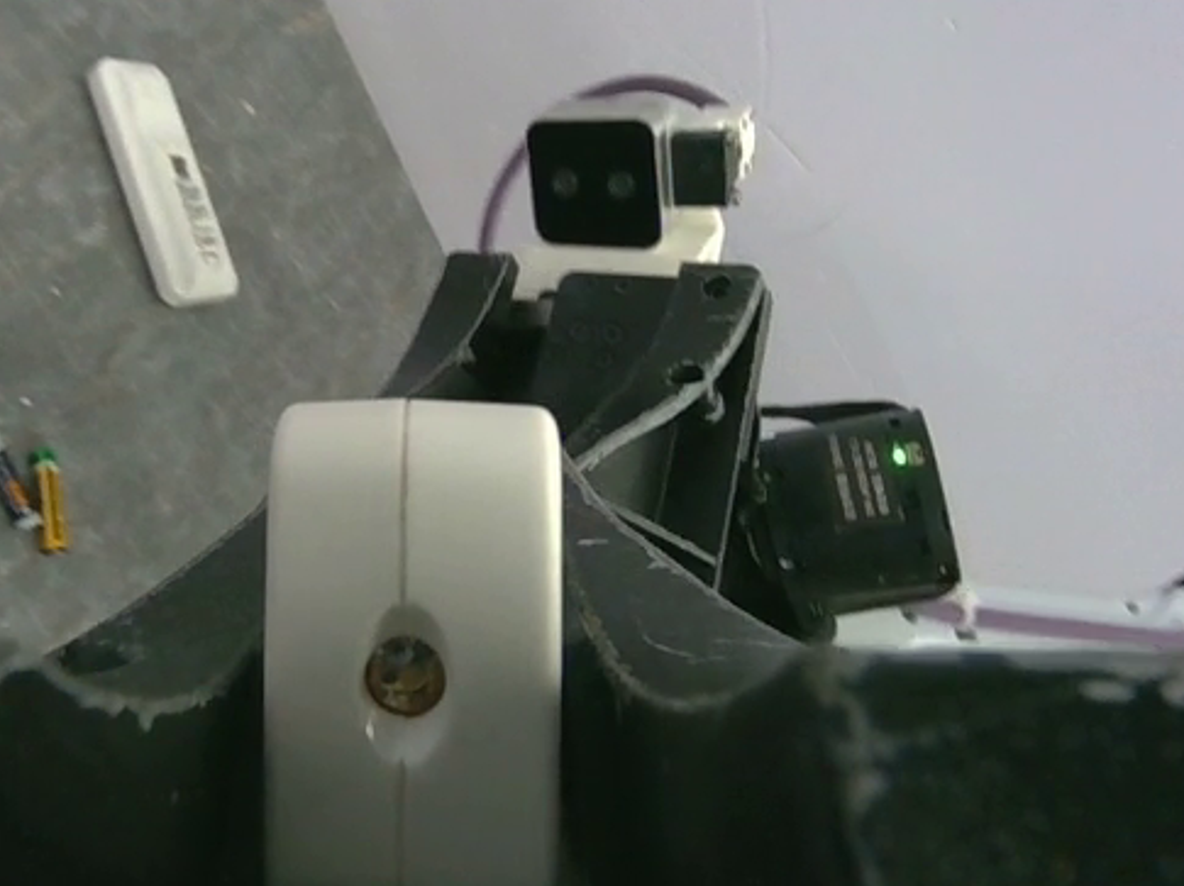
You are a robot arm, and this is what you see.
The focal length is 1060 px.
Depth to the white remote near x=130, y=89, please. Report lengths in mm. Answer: 536
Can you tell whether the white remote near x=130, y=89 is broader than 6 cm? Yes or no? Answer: no
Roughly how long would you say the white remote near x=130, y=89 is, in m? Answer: 0.133
